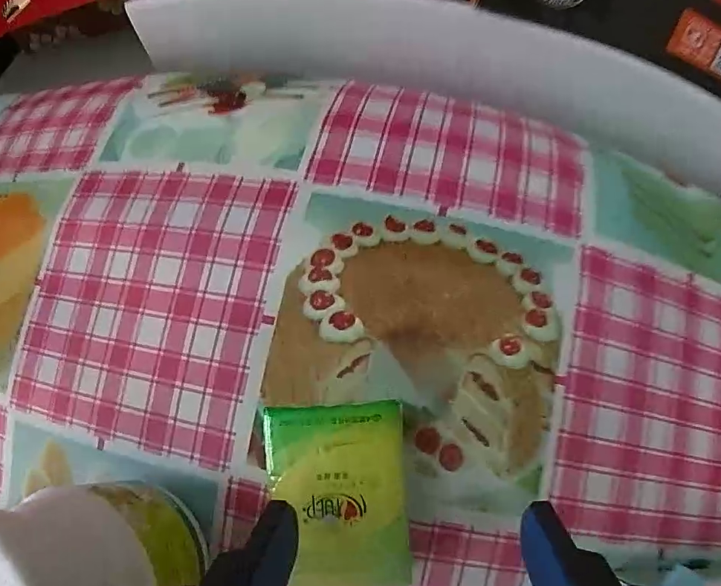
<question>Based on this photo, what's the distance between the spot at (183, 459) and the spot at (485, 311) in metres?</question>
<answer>0.135m</answer>
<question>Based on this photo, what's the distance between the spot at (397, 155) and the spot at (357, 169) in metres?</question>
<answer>0.019m</answer>
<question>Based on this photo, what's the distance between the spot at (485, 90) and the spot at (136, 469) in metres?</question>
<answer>0.257m</answer>
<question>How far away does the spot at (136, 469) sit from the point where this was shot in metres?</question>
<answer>0.163m</answer>
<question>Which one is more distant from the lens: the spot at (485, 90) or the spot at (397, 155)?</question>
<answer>The spot at (485, 90)</answer>
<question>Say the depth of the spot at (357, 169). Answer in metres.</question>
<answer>0.199m</answer>
